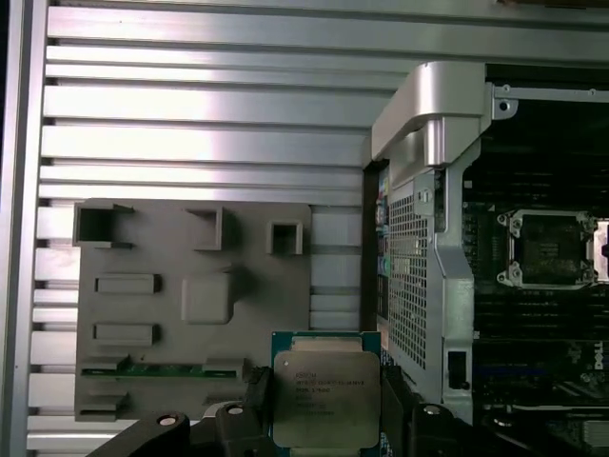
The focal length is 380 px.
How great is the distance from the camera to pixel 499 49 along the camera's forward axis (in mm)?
379

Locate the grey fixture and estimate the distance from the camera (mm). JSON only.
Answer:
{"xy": [190, 304], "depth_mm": 219}

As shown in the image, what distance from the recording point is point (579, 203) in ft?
1.178

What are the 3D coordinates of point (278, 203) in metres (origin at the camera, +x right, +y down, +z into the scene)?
(-0.024, -0.029, 0.364)

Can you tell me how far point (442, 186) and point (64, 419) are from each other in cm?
39.3

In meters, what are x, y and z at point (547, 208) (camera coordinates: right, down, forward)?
(0.234, -0.024, 0.358)

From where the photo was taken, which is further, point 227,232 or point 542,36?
point 542,36

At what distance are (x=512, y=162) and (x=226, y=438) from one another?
0.364m

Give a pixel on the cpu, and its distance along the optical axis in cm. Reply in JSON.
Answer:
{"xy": [326, 400], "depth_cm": 14.9}

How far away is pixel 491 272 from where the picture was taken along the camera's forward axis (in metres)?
0.355

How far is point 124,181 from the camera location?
0.366 metres

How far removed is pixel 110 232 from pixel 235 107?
171 mm

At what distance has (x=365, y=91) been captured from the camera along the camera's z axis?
0.376 meters

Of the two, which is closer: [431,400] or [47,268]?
[431,400]

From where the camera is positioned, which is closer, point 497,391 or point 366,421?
point 366,421

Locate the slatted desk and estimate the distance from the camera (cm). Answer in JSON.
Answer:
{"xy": [190, 114], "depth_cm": 36.9}

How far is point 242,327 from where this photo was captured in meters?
0.358

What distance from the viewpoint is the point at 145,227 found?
359 millimetres

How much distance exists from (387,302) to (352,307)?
6.0 cm

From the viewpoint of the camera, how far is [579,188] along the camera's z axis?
35.9cm
